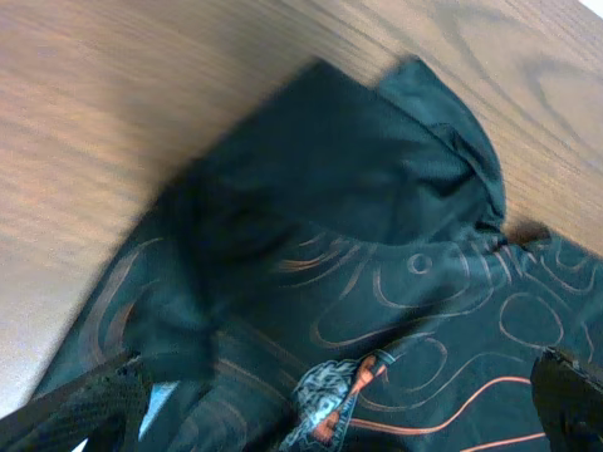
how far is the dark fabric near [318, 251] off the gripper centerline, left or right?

Around 1.4 cm to the left.

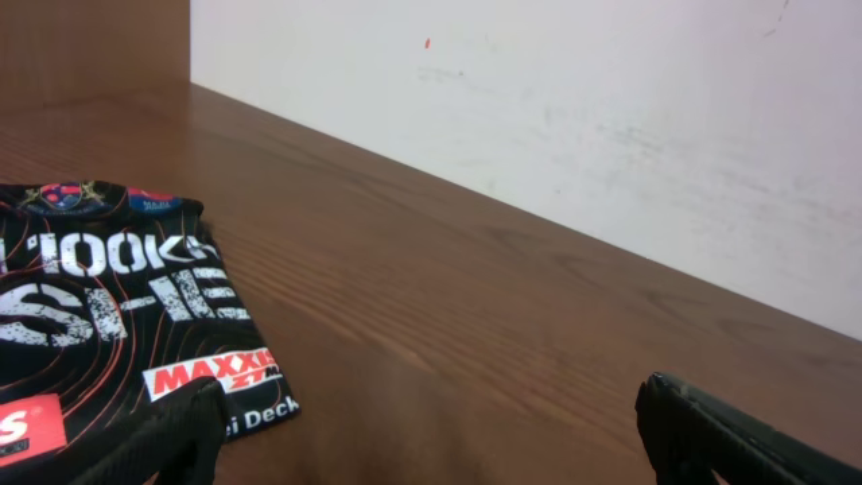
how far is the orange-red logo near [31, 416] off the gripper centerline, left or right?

Around 18.0 cm to the left.

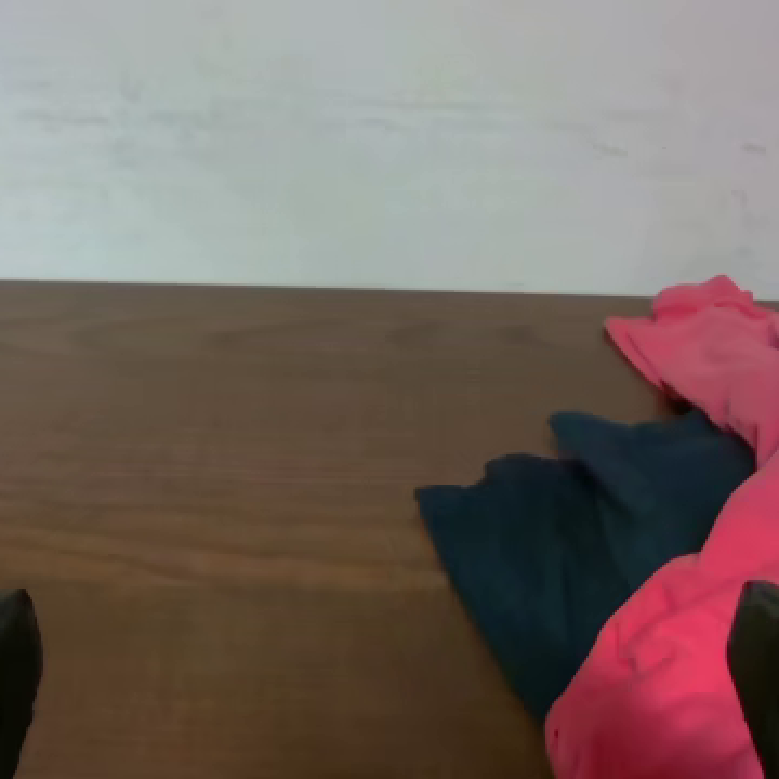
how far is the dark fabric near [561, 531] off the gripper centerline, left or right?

Around 8.4 cm to the right.

